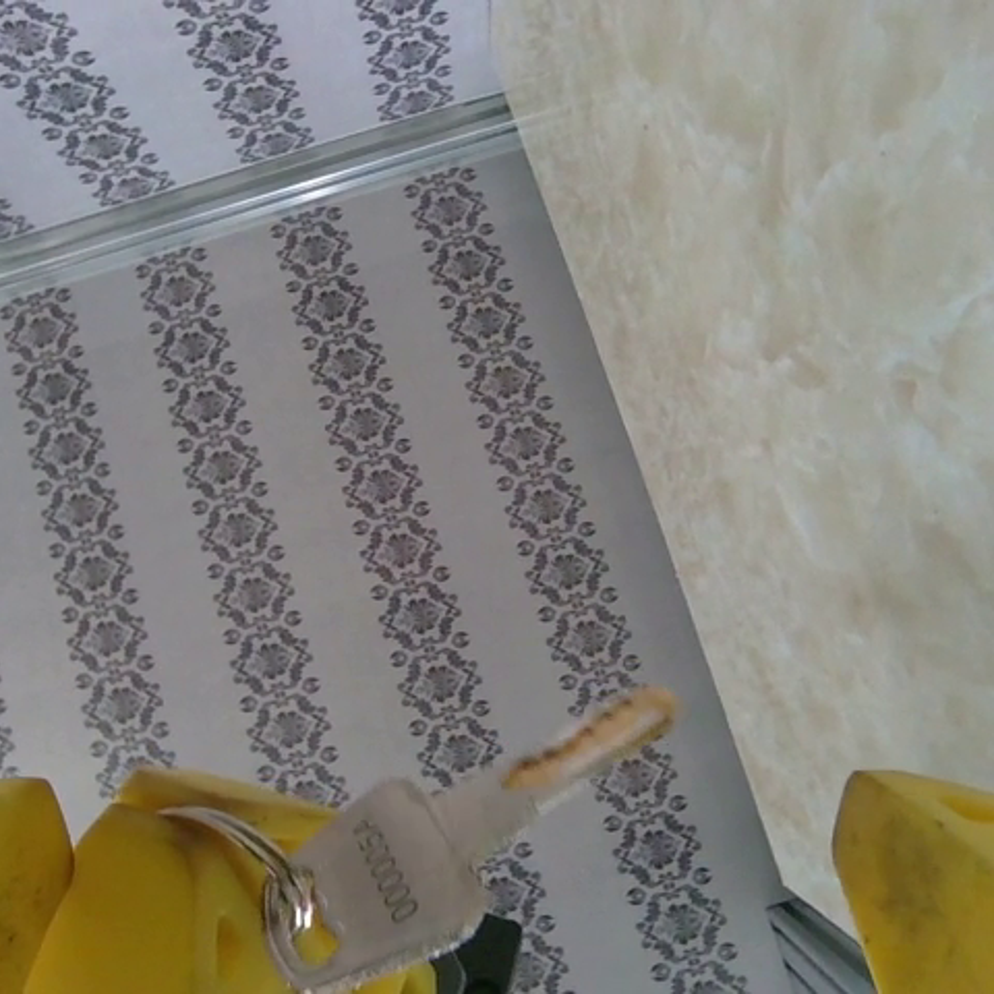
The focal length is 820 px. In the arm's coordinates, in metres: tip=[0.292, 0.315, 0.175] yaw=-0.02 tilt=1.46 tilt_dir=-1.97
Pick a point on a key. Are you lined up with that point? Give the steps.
Key: at (404, 868)
Going straight down, the gripper lands at: (449, 813)
Gap right in the image ≈ 0.008 m (measured in the arm's xy plane; from this camera angle, the point appears left of the landing spot)
Gap up in the image ≈ -0.008 m
Image right, in the arm's axes = (cos(yaw), sin(yaw)) = (cos(-0.02), sin(-0.02)) = (1.000, -0.020)
Image up, in the arm's axes = (-sin(yaw), cos(yaw)) = (0.020, 1.000)
Move = gap right · image right + gap up · image up = 0.008 · (1.000, -0.020) + (-0.008) · (0.020, 1.000) = (0.008, -0.008) m
New position = tip + move = (0.292, 0.315) + (0.008, -0.008) = (0.300, 0.307) m
Distance to move = √(0.008² + (-0.008)²) = 0.011 m
Lined up (within 0.02 m)? 0.011 < 0.02, so yes
